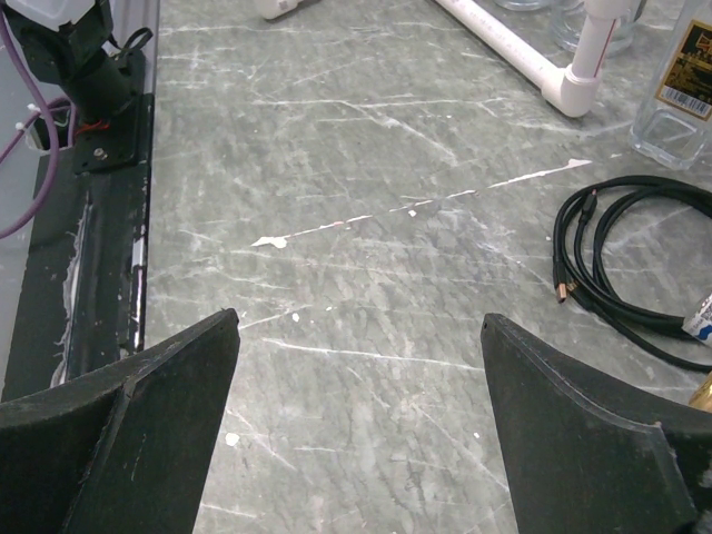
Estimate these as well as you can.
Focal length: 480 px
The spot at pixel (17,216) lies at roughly fifty-two centimetres from the camera.
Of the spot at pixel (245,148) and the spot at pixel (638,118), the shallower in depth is the spot at pixel (638,118).
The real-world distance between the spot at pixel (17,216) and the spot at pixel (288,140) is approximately thirty centimetres.
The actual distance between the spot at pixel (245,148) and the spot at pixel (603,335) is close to thirty-nine centimetres.
